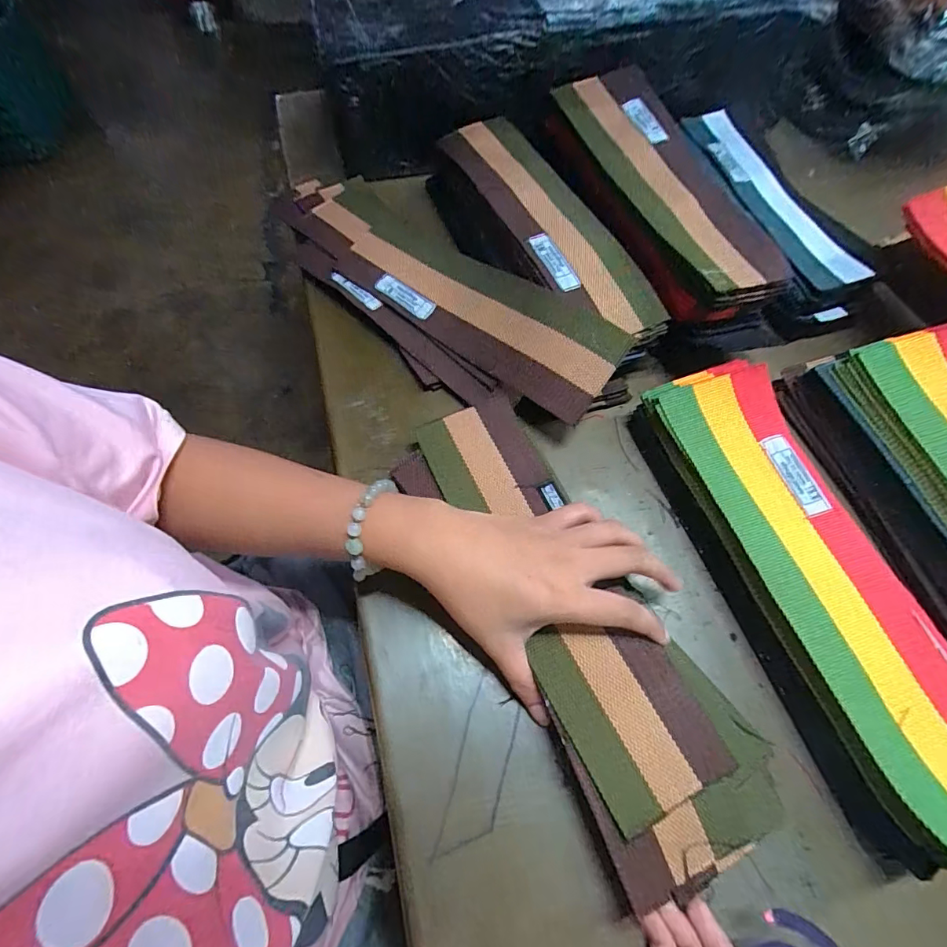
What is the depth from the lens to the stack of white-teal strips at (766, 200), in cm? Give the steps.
Edge pixels: (693, 117), (849, 285)
Physical size parallel to the image plane ≈ 21.7 cm
Apparent size = √((849 − 693)² + (285 − 117)²) = 229 px
Focal length ≈ 470 px
Distance = focal length × physical size ÷ apparent size = 470 × 21.7 ÷ 229 = 44.5 cm
